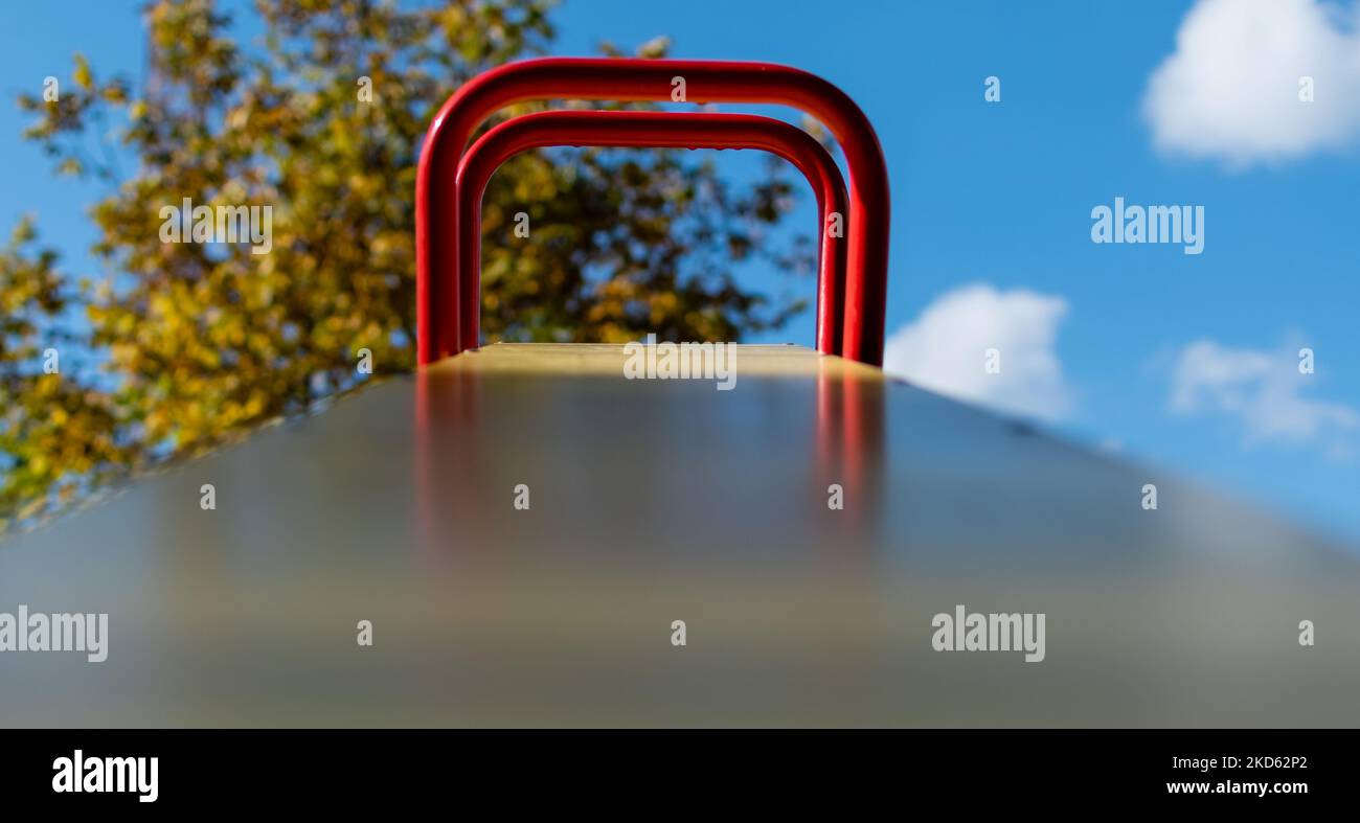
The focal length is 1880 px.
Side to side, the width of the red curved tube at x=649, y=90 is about 0.31 m.
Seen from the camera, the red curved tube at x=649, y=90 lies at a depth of 1.24 m.
